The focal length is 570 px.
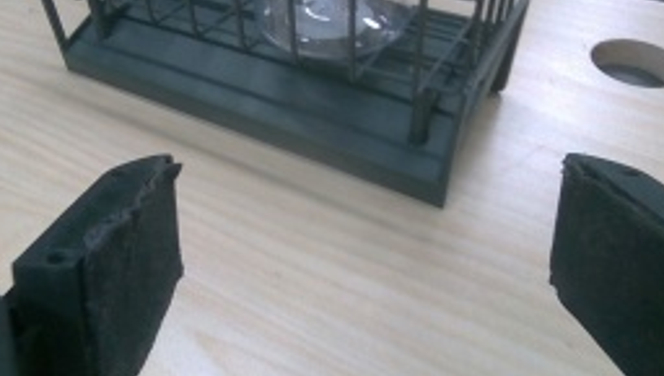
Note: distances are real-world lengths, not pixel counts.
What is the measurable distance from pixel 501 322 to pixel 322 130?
111 mm

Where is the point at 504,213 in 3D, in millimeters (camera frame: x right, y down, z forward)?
(73, 11, 243)

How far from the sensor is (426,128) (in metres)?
0.245

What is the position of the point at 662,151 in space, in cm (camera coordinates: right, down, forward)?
(15.7, -1.8, 27.0)

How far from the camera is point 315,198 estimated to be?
25.0 cm

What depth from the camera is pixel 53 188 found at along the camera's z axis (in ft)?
0.835

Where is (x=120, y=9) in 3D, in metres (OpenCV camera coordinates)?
(-0.122, -0.103, 0.315)

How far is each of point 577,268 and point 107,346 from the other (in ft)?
0.236

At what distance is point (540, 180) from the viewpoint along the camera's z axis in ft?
0.842

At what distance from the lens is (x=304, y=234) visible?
236mm

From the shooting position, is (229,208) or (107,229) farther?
(229,208)

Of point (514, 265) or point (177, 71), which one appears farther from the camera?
point (177, 71)

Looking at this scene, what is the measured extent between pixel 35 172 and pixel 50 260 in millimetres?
224

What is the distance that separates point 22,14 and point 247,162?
0.226 metres

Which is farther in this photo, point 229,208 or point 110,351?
point 229,208

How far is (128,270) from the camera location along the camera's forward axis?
7.6 centimetres

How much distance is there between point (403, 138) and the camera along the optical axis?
24.9 centimetres

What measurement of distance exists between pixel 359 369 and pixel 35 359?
0.471 ft

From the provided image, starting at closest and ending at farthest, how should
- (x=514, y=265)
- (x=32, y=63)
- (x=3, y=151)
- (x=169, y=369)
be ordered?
1. (x=169, y=369)
2. (x=514, y=265)
3. (x=3, y=151)
4. (x=32, y=63)

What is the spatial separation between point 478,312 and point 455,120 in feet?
0.247

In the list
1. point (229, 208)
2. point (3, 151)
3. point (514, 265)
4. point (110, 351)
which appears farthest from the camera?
point (3, 151)

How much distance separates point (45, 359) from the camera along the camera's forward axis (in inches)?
2.62

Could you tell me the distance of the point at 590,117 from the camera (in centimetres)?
28.8
